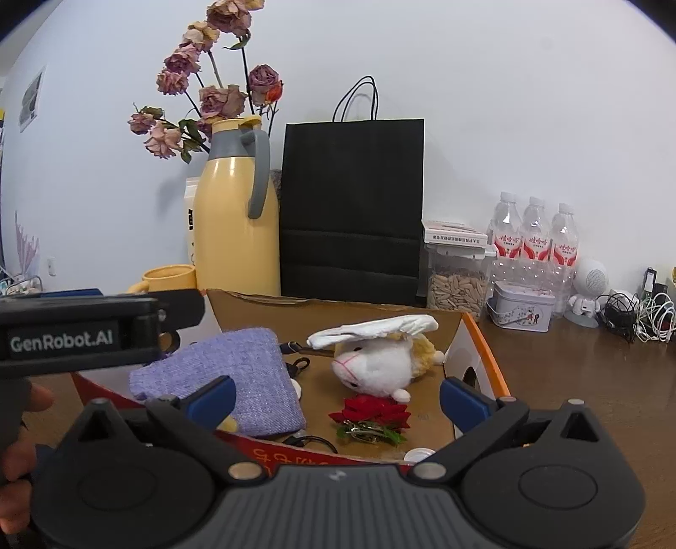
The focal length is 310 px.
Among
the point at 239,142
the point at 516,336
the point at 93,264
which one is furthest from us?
the point at 93,264

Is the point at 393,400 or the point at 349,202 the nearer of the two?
the point at 393,400

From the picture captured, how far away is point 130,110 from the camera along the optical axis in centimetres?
67.6

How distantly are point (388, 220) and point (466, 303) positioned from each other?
0.187 m

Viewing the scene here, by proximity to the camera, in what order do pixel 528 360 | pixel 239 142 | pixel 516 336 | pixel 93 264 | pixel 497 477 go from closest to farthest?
pixel 497 477 → pixel 528 360 → pixel 239 142 → pixel 516 336 → pixel 93 264

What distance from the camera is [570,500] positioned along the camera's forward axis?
0.122 ft

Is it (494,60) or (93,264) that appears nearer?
(494,60)

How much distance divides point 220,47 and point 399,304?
77.0 cm

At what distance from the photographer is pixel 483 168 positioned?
0.521m

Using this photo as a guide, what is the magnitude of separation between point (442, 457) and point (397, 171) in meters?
0.480

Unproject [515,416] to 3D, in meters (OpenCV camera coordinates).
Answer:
(0.049, 0.031, 0.074)

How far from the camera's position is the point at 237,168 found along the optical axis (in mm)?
407

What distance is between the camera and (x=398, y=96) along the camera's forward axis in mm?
517

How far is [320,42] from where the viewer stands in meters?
0.508

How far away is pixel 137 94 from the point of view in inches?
25.75

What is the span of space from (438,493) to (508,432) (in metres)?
0.034

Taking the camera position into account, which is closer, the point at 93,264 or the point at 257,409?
the point at 257,409

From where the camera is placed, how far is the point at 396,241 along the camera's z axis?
50.2 cm

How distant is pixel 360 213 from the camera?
0.509 meters

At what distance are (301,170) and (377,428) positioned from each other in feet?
1.491

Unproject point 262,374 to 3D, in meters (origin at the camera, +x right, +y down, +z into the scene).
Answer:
(-0.062, 0.057, 0.247)

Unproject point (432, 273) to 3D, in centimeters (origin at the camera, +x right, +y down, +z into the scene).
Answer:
(15.3, -5.0, 50.0)

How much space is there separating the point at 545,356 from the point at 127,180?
1.120 metres
